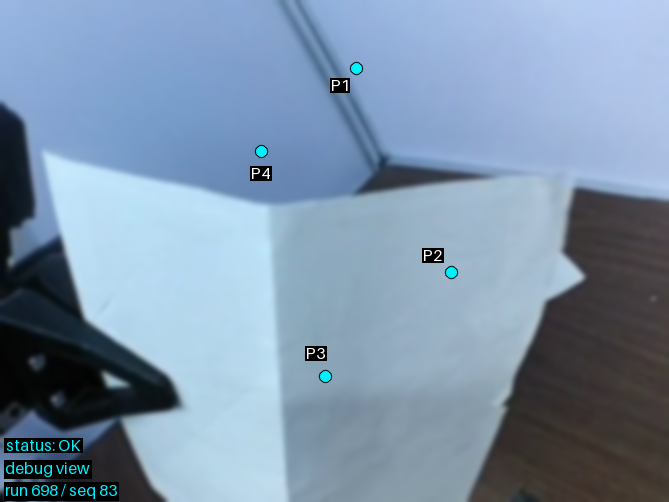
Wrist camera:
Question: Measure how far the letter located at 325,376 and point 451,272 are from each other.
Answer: Roughly 48mm.

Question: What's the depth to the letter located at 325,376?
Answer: Roughly 156mm.

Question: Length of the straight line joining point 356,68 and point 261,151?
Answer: Roughly 195mm.

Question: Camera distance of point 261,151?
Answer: Roughly 805mm.

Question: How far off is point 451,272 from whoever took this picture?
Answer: Roughly 161mm.

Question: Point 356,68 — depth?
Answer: Roughly 806mm.

